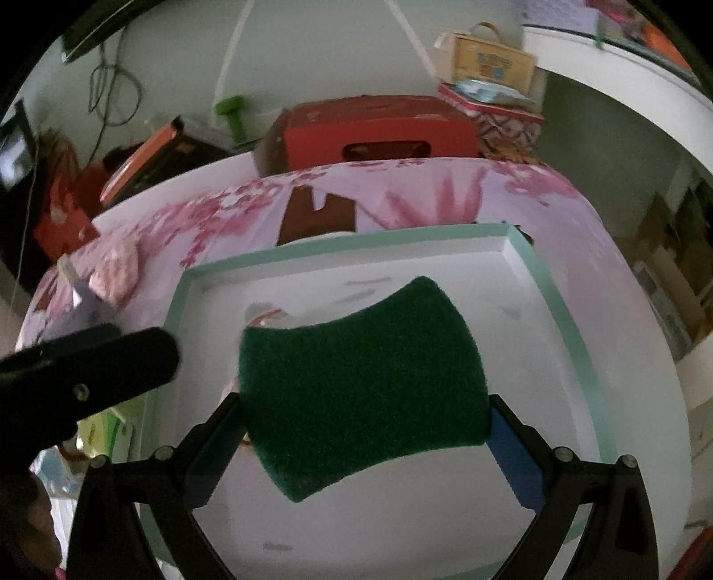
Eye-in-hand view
the depth at the scouring sponge at x=362, y=391 (cm)? Roughly is fine.
9cm

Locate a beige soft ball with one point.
I don't see a beige soft ball.

Can you see the bedsheet? Answer yes or no.
yes

What's the spatial distance between point x=227, y=490 and point x=335, y=184 (cm)? Roughly is fine.
33cm

Any white tray in view? Answer yes or no.
yes

